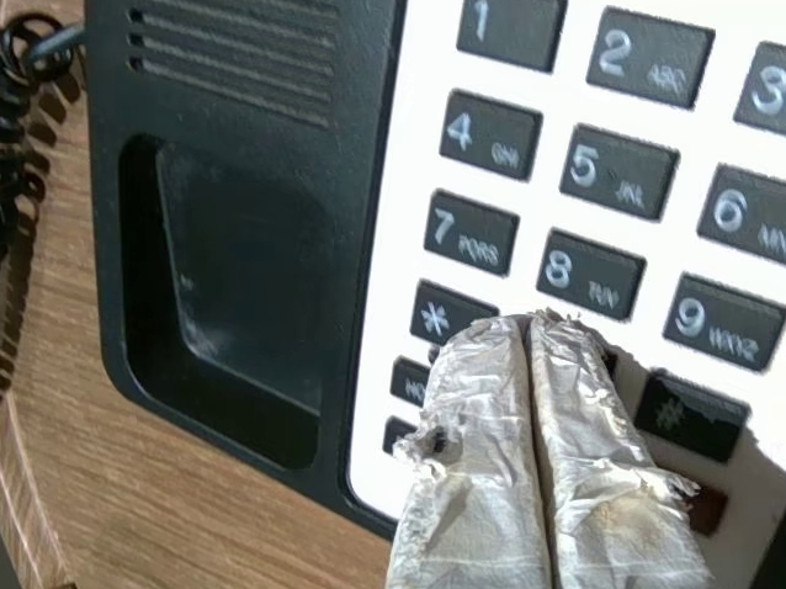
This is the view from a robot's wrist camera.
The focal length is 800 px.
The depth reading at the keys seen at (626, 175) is 103 millimetres.
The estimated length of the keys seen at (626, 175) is 14 millimetres.
